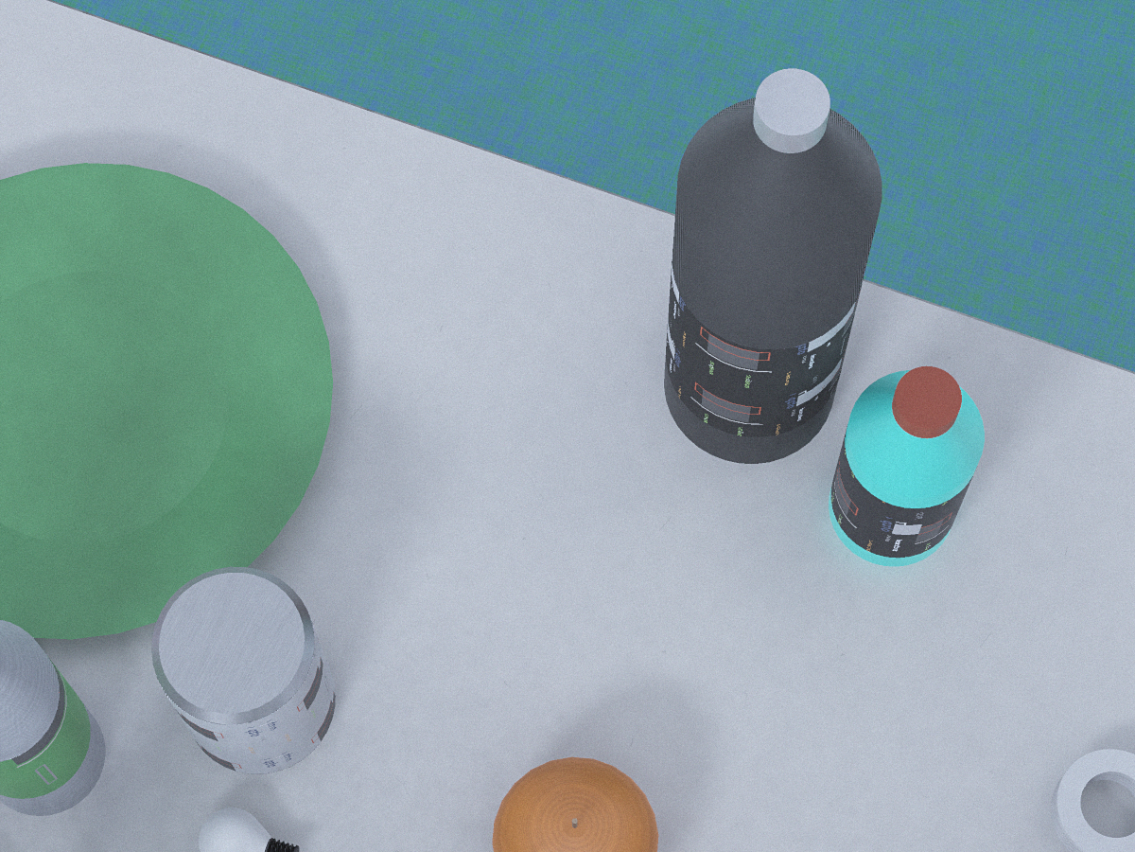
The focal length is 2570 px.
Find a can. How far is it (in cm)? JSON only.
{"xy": [244, 669], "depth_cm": 115.9}
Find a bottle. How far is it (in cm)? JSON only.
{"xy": [905, 466], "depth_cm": 117.6}
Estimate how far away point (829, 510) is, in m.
1.294
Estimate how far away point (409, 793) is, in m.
1.250
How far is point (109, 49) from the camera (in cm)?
139.3
